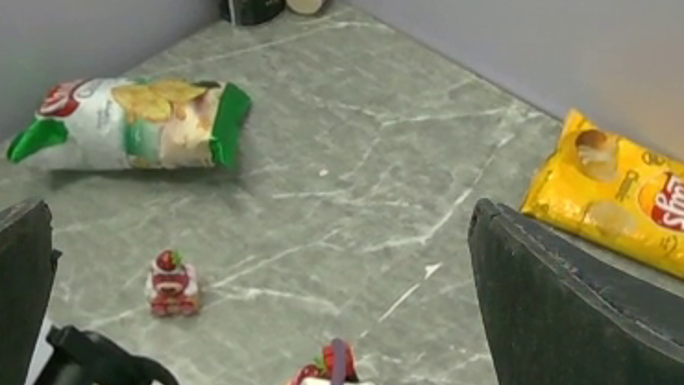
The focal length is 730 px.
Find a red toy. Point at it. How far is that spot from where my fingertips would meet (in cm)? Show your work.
Where the fingertips would meet: at (259, 218), depth ~ 14.9 cm
Red toy: at (174, 293), depth ~ 71.6 cm
Forward = object depth - fingertip depth = 71.6 - 14.9 = 56.7 cm
Right of the fingertips ~ -10.4 cm
Down from the fingertips ~ 14.5 cm
Distance = sqrt(forward**2 + right**2 + down**2) = sqrt(56.7**2 + (-10.4)**2 + 14.5**2) = 59.4 cm
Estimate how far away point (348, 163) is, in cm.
87.6
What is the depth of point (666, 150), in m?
0.835
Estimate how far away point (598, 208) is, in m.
0.776
